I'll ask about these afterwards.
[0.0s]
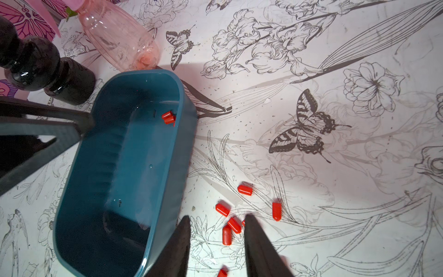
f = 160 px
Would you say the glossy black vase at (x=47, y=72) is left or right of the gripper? Left
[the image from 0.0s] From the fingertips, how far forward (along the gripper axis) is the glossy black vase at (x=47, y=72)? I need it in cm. 24.7 centimeters
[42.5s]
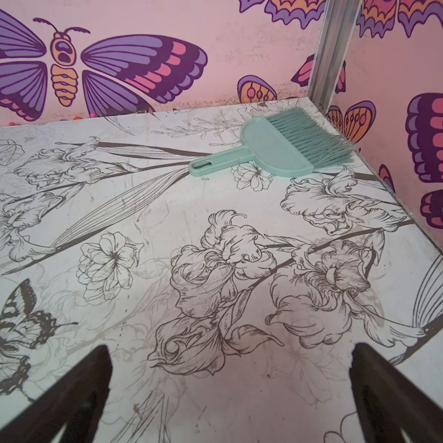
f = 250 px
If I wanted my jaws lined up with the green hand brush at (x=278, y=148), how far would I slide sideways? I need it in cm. Right by 5.8 centimeters
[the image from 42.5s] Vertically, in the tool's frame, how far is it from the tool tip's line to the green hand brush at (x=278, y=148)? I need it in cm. Up by 1.9 centimeters
